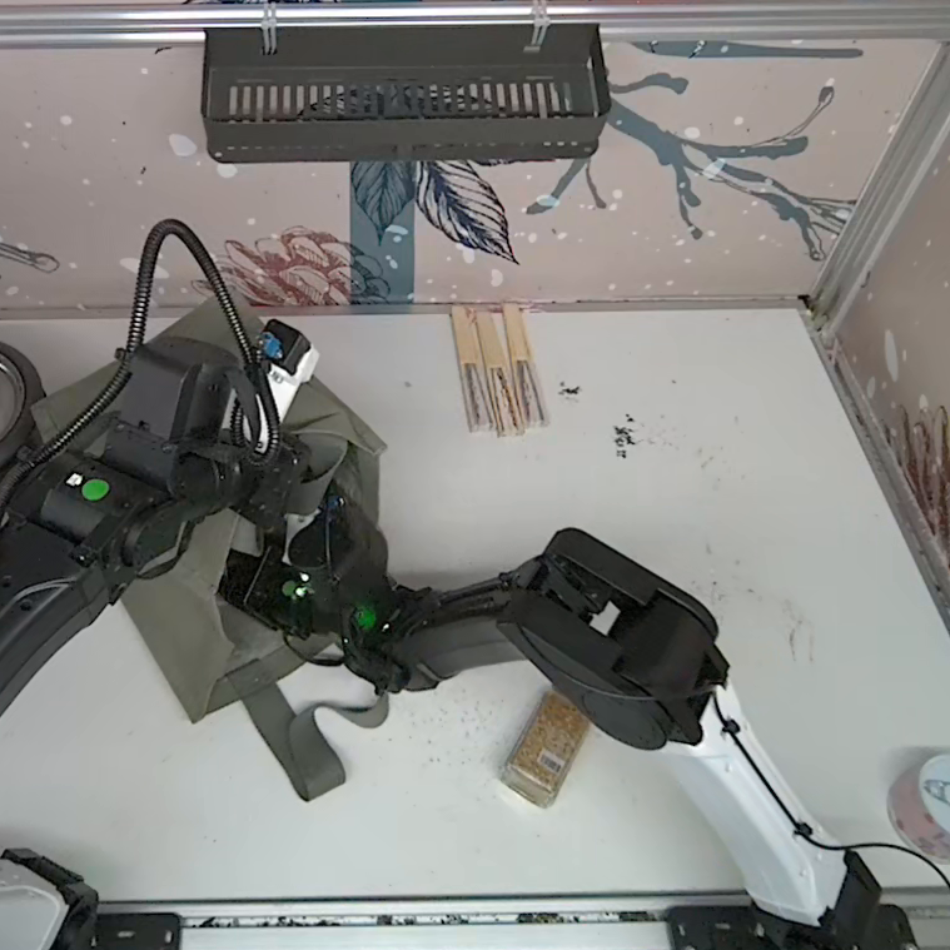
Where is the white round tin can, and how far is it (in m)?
(941, 807), 0.774 m
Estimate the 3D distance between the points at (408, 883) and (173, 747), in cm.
24.8
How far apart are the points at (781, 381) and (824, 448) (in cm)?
11.1
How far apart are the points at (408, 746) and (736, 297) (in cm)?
79.7
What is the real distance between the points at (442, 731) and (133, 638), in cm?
32.5
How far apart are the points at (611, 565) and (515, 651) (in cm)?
9.0
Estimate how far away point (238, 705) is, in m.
0.882
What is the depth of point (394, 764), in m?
0.861
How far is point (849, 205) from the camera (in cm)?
115.1
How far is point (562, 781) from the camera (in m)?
0.814
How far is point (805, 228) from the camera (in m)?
1.189
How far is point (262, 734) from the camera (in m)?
0.872
